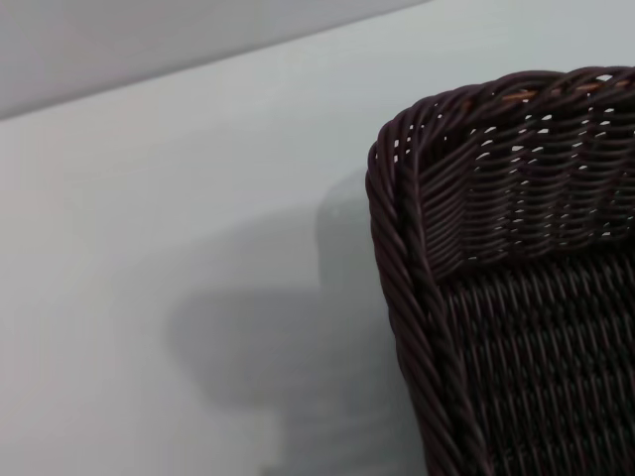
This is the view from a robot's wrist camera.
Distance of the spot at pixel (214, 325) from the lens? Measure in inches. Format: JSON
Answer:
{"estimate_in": 12.2}
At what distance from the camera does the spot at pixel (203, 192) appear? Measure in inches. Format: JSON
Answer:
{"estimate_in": 13.6}
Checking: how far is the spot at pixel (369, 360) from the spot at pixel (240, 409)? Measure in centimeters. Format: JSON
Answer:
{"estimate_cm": 6.7}
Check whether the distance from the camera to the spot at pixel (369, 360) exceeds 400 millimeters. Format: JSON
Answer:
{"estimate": false}
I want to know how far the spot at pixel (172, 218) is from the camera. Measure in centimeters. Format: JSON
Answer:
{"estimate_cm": 33.9}
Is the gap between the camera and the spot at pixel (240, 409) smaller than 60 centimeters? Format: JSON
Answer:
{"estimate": true}
